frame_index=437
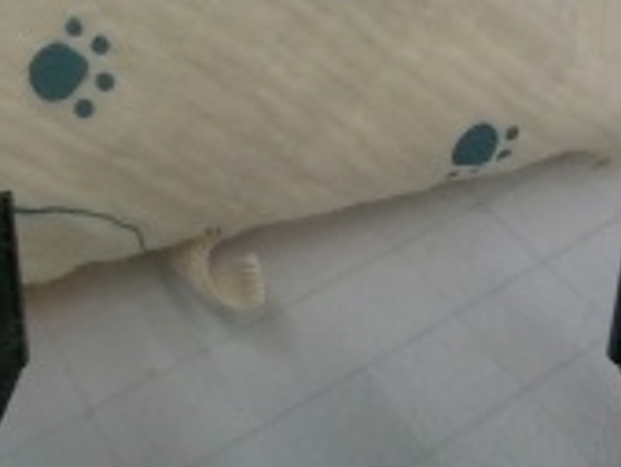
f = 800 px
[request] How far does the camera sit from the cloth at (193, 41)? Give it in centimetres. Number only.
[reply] 14.1
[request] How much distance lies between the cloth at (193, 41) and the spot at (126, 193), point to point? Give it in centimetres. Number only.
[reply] 3.1
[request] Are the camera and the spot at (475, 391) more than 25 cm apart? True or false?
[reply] false
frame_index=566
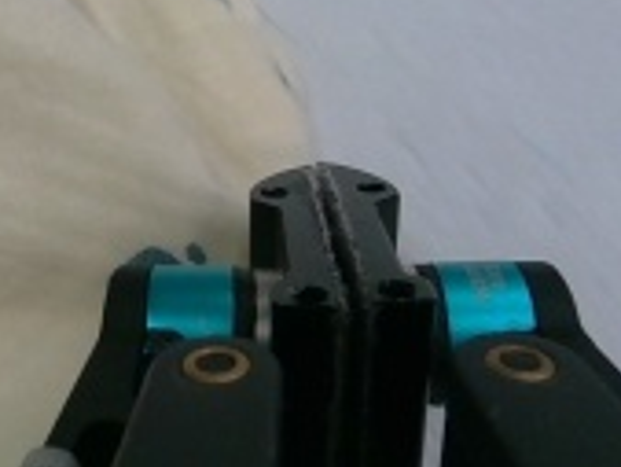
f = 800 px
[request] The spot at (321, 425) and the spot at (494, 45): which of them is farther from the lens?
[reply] spot at (494, 45)
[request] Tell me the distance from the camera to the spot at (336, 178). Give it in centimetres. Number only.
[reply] 10.3
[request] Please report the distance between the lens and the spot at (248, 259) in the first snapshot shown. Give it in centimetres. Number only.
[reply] 16.7
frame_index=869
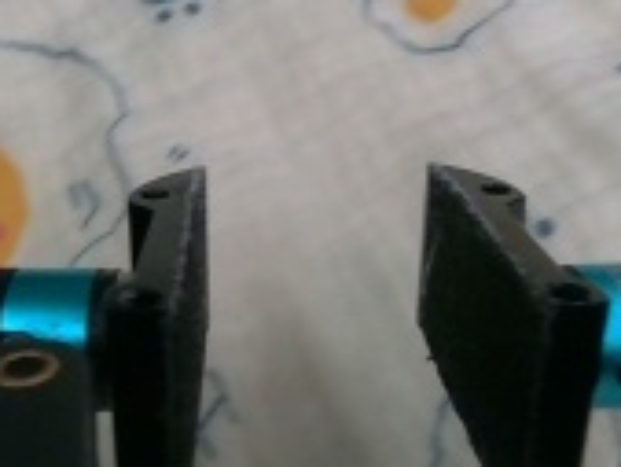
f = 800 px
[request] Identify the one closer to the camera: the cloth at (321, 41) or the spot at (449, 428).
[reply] spot at (449, 428)
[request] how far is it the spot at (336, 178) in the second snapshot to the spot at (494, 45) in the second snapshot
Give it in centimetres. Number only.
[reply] 5.7
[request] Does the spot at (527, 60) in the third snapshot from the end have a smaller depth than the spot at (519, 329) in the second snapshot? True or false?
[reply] false
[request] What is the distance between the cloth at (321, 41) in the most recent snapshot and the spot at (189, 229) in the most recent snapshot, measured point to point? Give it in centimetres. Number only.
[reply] 8.7
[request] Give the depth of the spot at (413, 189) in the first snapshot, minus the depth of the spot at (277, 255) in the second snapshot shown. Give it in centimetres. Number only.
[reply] 7.9
